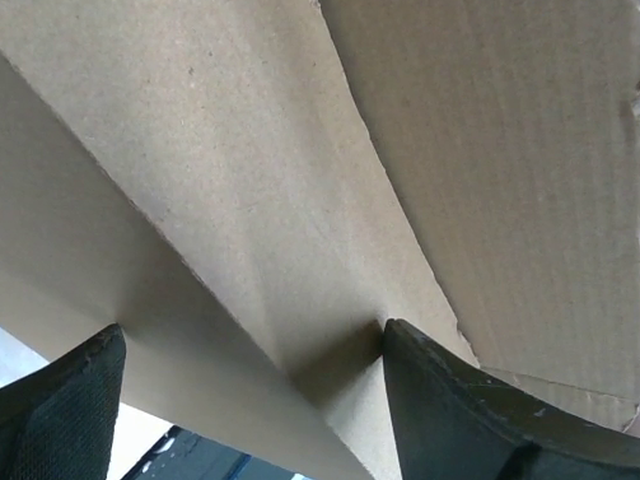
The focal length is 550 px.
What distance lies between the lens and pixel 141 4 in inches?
3.19

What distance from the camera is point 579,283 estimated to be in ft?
0.51

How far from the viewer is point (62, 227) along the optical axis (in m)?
0.10

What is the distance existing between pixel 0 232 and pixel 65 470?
2.44 inches

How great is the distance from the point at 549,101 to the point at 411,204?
0.151 ft

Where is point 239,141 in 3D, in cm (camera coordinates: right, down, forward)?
(-1.5, -1.8, 10.0)

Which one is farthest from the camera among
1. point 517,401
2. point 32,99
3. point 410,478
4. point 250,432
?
point 250,432

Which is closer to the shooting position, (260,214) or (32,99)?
(32,99)

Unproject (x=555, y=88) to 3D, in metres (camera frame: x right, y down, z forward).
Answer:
(0.046, -0.030, 0.114)

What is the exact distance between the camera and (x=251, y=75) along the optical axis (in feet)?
0.33

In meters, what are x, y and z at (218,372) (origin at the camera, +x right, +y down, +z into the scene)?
(-0.026, 0.034, 0.138)

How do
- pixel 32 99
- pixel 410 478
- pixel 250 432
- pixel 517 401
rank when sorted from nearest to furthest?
1. pixel 32 99
2. pixel 517 401
3. pixel 410 478
4. pixel 250 432

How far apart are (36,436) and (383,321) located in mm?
96

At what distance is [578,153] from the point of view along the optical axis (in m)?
0.12

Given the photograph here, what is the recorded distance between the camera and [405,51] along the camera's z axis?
0.12 m

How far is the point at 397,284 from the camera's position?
0.520ft

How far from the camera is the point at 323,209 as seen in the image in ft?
0.40

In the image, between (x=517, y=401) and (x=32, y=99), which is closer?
(x=32, y=99)

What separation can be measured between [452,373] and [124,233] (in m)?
0.07

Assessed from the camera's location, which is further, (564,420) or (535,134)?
(535,134)

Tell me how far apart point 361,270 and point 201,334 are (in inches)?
1.73

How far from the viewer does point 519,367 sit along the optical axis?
0.20 m

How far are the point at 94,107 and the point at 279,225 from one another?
45 mm
